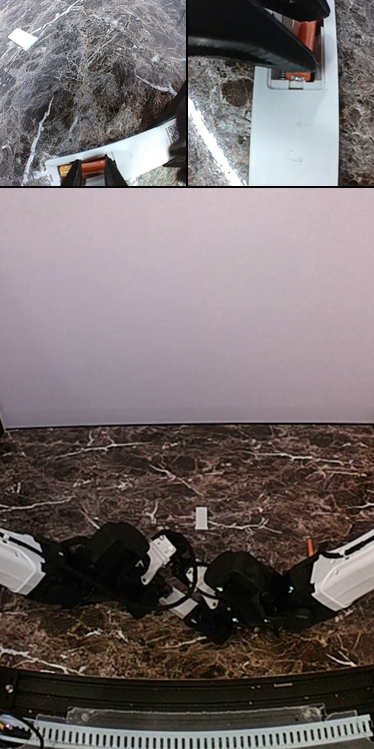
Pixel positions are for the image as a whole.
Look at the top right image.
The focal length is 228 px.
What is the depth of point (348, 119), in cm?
10.7
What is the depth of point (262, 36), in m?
0.054
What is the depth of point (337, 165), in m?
0.083
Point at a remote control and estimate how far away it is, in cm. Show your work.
Location: (294, 143)
Edges: (252, 109), (339, 111)
Size in the image = √((339 − 252)² + (111 − 109)²) = 87 px
Real size ≈ 3.5 cm
Distance from the camera = focal length × real size / size in the image = 228 × 3.5 / 87 = 9.2 cm
